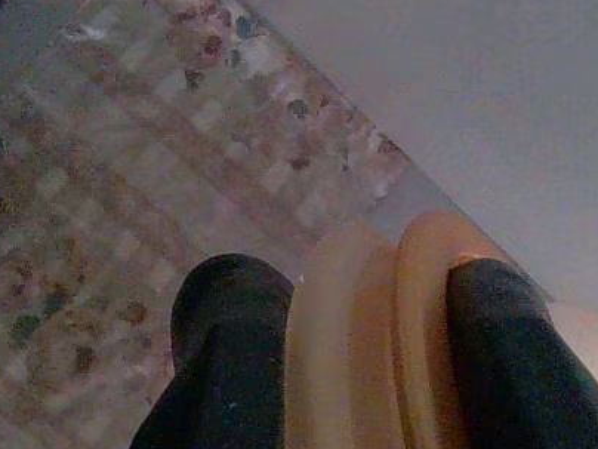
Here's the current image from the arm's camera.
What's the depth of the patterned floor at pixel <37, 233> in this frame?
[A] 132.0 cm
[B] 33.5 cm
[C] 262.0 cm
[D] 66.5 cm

[D]

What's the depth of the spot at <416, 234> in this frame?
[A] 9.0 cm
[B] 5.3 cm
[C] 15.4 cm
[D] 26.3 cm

[A]

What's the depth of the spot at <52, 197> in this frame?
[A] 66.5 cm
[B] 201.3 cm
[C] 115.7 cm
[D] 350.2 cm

[A]

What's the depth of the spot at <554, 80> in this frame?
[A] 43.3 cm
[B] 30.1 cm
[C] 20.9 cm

[B]

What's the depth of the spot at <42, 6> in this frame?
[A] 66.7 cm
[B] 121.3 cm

[A]

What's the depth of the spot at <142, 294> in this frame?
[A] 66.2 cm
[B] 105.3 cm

[A]

